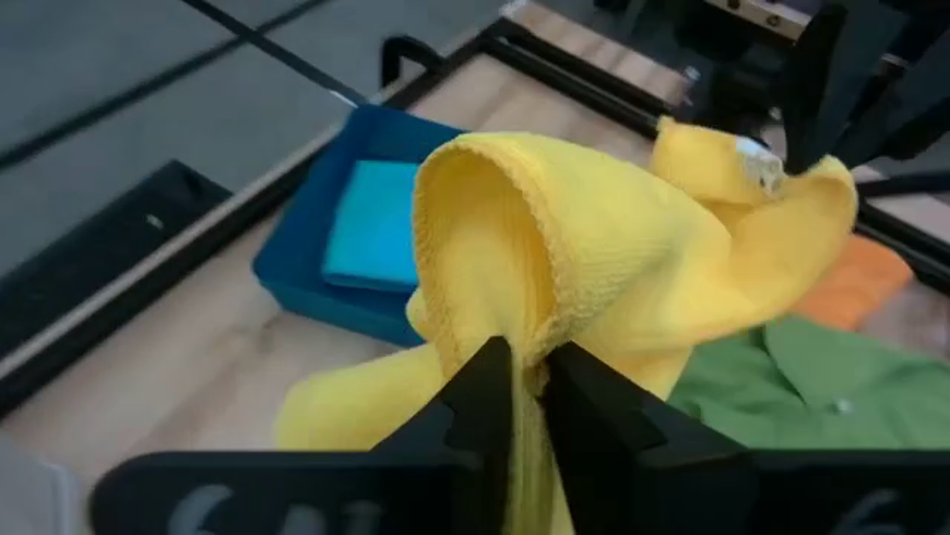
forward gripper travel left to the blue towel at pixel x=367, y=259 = 36 cm
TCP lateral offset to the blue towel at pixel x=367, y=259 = 12 cm left
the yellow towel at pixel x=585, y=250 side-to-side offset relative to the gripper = 1 cm right
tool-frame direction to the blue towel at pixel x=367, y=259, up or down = down
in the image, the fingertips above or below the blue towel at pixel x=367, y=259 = below
